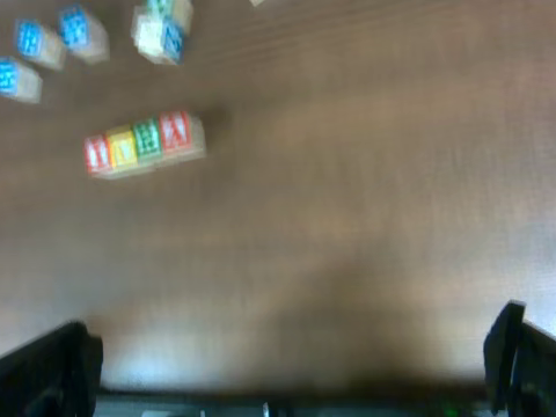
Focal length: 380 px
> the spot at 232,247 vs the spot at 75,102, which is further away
The spot at 75,102
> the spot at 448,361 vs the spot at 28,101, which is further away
The spot at 28,101
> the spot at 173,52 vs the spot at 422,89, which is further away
The spot at 173,52
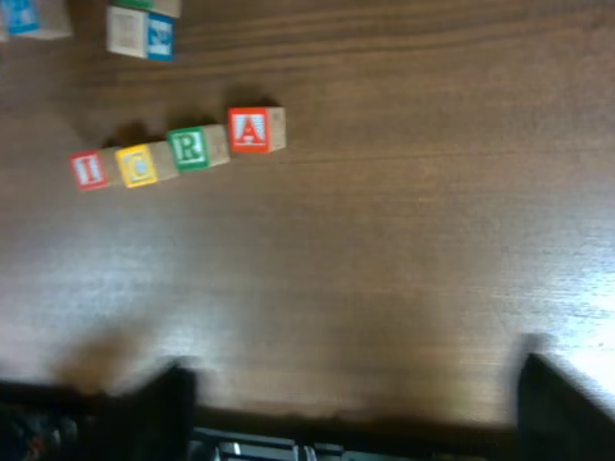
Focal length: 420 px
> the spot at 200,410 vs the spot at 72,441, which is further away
The spot at 200,410
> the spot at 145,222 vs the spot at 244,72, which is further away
The spot at 145,222
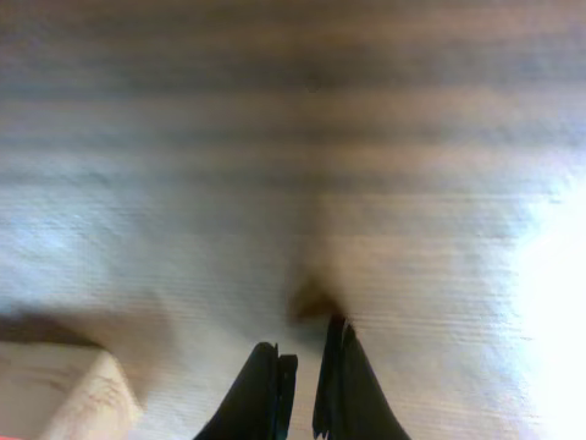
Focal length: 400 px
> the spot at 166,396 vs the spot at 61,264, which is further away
The spot at 166,396
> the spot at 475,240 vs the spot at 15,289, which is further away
The spot at 15,289
